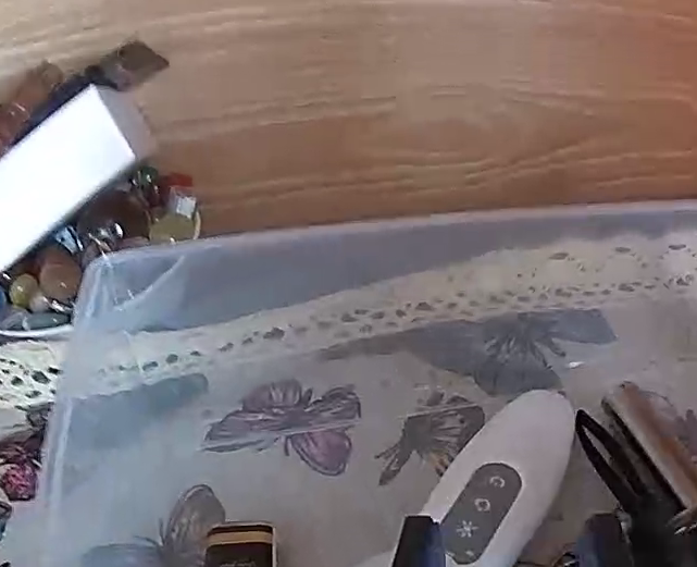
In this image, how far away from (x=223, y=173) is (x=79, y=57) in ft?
0.305

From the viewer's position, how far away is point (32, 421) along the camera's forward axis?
22.9 cm

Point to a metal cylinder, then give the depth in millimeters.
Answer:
(693, 482), 188 millimeters

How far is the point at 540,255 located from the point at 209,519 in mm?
177

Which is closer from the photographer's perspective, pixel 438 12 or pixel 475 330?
pixel 475 330

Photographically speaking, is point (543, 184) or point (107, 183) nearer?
point (107, 183)

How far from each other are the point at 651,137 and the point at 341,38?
0.184 meters

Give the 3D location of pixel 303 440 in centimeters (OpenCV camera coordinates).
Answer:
(-1.7, 5.4, 23.1)

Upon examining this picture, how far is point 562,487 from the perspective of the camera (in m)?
0.200

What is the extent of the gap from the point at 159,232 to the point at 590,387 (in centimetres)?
18.1

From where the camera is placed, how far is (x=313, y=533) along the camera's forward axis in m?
0.199

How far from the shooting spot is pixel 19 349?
22.3cm

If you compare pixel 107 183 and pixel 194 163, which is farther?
pixel 194 163

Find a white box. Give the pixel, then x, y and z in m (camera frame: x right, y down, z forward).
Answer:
(57,177), at (-0.110, -0.041, 0.231)

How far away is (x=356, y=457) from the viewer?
0.223 metres

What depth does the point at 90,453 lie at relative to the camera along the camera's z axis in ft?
0.751

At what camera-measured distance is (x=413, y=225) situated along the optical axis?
0.210 meters

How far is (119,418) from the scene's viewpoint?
24.1 centimetres

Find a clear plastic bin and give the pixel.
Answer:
[106,319]

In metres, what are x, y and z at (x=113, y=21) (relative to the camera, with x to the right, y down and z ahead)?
(-0.110, -0.117, 0.272)
